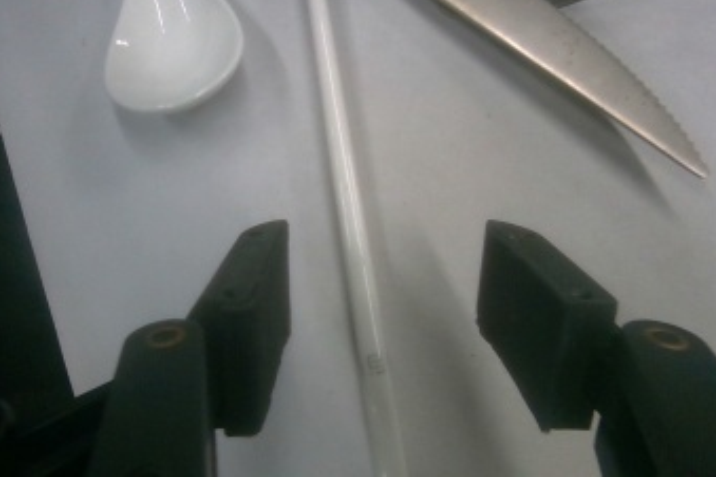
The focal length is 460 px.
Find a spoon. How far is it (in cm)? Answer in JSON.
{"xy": [178, 39], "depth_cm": 14.0}
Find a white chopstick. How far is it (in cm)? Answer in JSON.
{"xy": [368, 321], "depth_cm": 12.8}
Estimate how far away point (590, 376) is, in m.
0.07
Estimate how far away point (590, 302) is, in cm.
6.8
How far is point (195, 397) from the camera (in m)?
0.06
